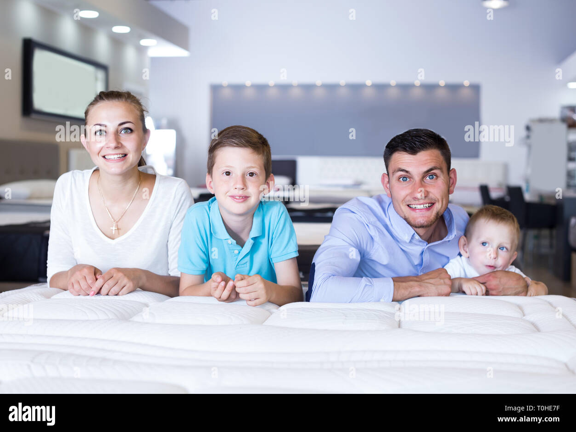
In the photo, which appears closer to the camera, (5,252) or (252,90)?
(5,252)

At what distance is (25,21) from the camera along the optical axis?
17.2 feet

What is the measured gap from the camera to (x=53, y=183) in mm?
5109

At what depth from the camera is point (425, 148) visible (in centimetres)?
154

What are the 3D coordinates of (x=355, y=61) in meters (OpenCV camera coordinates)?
(0.97, -2.22, 7.78)

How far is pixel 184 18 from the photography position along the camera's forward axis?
26.6ft

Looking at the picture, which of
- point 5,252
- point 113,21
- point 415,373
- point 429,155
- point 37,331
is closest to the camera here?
point 415,373

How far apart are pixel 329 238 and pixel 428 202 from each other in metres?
0.30

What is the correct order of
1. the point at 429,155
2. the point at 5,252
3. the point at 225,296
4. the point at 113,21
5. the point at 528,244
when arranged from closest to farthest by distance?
the point at 225,296 < the point at 429,155 < the point at 5,252 < the point at 113,21 < the point at 528,244

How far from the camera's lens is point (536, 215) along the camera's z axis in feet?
18.3

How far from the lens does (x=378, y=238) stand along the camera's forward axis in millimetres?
1608

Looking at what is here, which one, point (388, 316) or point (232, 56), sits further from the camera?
point (232, 56)

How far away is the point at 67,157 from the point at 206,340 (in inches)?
225

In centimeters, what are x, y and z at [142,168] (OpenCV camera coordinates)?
(-49, -16, 183)

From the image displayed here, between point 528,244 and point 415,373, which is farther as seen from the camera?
point 528,244

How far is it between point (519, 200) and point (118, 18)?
4567 millimetres

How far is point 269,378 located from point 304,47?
297 inches

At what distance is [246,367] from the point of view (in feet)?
2.70

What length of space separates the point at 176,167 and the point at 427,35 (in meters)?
4.15

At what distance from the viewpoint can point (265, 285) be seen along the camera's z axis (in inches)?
50.0

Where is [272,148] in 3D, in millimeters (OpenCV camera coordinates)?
(-224, -1002, 7990)

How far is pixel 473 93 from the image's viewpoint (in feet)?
25.1

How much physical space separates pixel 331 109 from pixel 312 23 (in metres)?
1.26
